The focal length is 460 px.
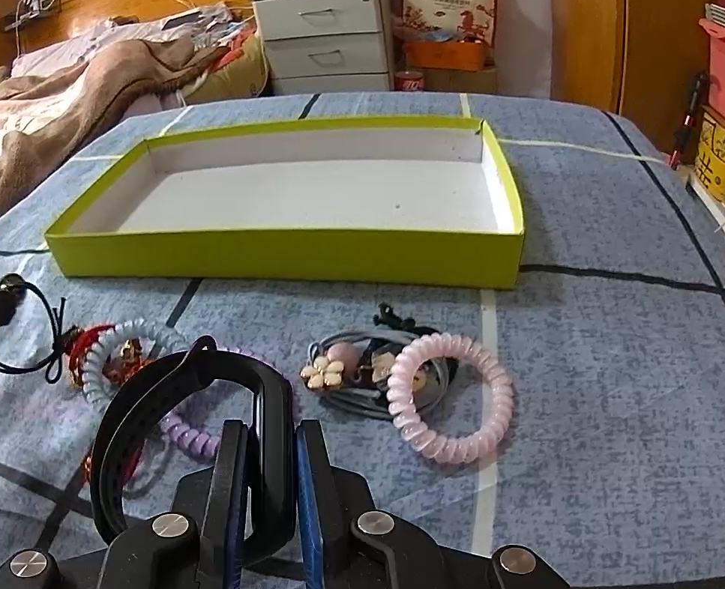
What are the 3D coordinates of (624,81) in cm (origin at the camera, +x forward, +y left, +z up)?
(87.1, -63.7, 49.1)

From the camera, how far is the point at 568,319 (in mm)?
208

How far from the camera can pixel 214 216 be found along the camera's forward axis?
29.2 centimetres

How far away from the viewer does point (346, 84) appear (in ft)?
4.47

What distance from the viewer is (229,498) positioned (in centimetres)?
7.6

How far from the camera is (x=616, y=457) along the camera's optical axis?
0.15 m

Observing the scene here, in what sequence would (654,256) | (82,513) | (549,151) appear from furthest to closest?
1. (549,151)
2. (654,256)
3. (82,513)

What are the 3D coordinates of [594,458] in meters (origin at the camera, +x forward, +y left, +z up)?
(0.154, -0.092, -0.059)

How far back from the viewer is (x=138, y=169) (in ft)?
1.10

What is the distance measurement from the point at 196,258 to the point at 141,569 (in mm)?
196

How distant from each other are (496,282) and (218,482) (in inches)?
6.83

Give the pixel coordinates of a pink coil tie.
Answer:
(450, 409)

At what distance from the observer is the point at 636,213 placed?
27.2 cm

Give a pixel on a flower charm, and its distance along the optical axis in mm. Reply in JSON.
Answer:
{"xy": [334, 372], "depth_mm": 176}

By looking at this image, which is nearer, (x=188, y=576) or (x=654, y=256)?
(x=188, y=576)

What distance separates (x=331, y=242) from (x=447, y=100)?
0.29m

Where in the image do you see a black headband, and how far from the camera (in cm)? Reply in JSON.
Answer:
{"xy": [188, 375], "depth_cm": 11.9}

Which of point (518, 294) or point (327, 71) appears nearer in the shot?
point (518, 294)

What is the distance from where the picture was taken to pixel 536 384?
182 mm

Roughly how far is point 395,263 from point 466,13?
1560 millimetres
